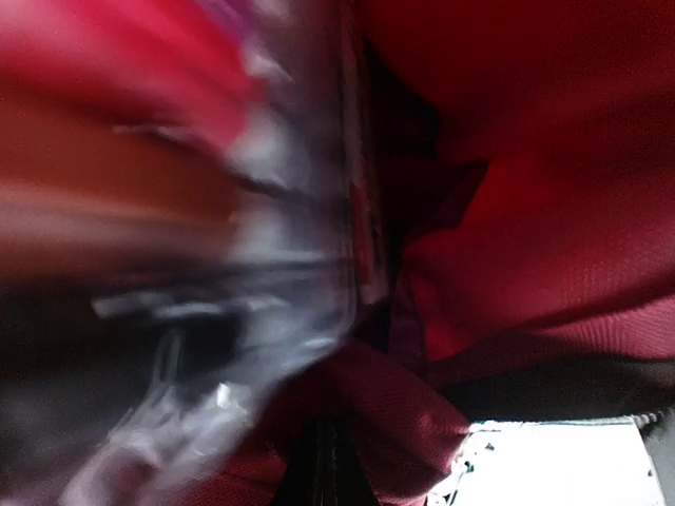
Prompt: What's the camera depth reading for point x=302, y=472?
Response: I'd estimate 6.5 centimetres.

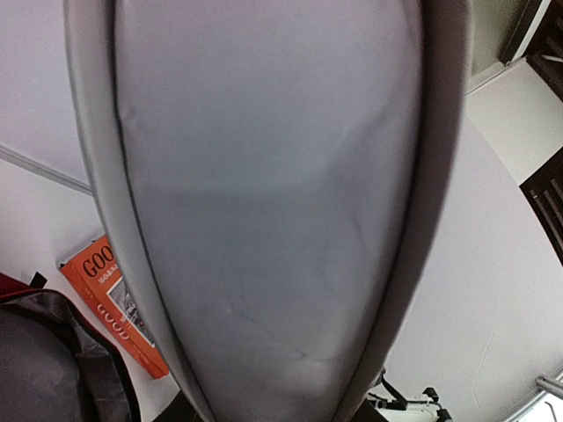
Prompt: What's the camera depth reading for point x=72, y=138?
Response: I'd estimate 50.2 centimetres.

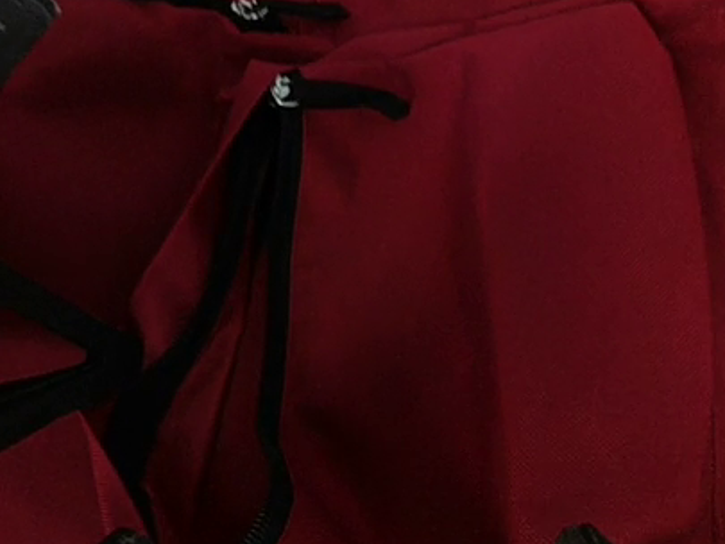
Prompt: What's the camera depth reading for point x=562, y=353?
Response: I'd estimate 17.4 centimetres.

